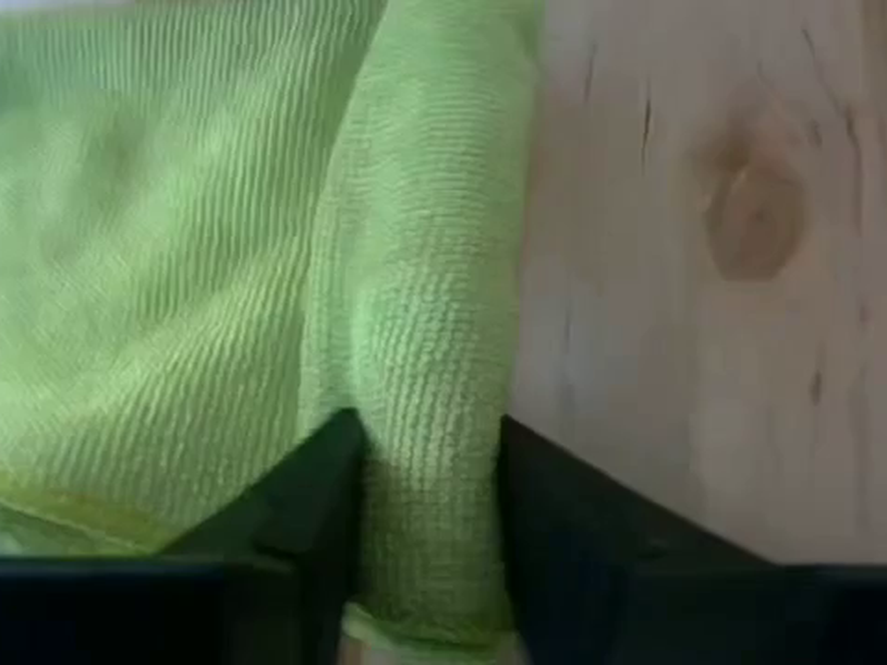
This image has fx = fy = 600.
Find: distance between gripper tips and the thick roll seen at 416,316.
approx 2.6 cm

